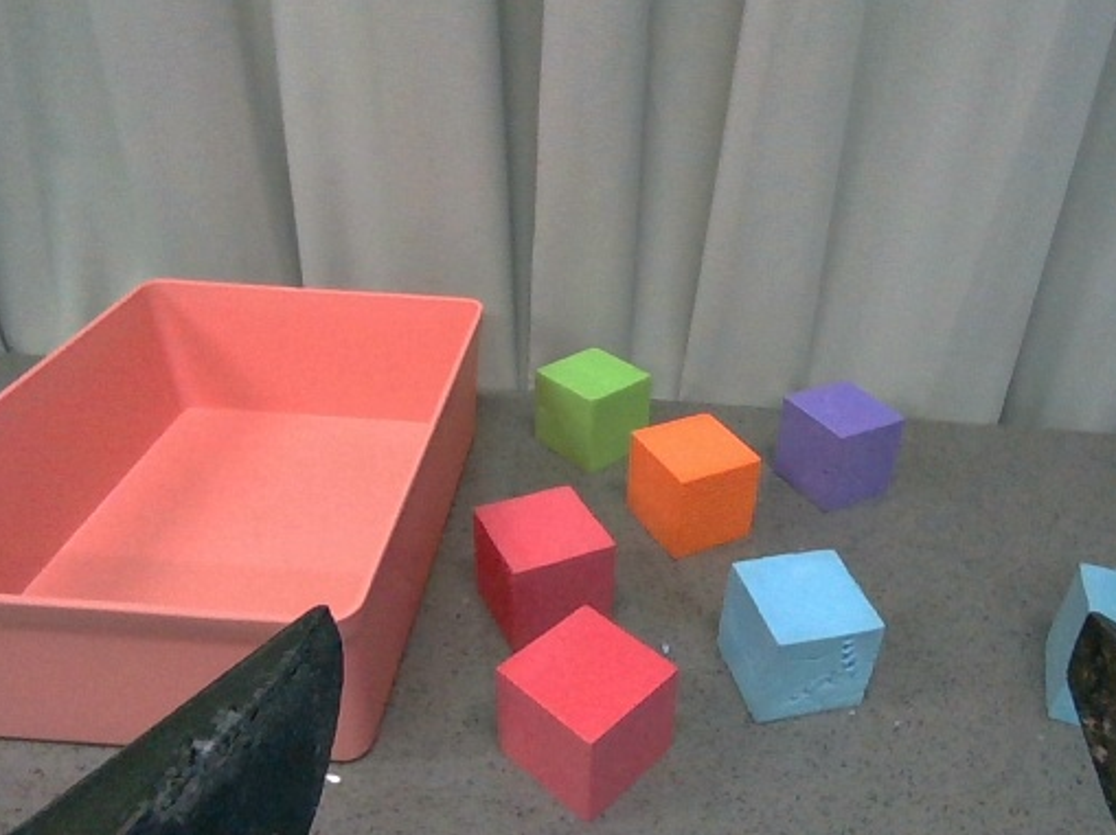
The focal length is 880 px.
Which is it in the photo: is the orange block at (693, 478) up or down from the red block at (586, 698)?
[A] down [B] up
B
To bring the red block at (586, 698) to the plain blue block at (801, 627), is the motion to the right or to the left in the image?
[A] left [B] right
B
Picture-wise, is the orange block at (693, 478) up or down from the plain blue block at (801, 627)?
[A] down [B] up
B
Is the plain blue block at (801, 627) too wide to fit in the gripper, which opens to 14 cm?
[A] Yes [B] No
B
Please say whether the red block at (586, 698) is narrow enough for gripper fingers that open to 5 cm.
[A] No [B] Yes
A
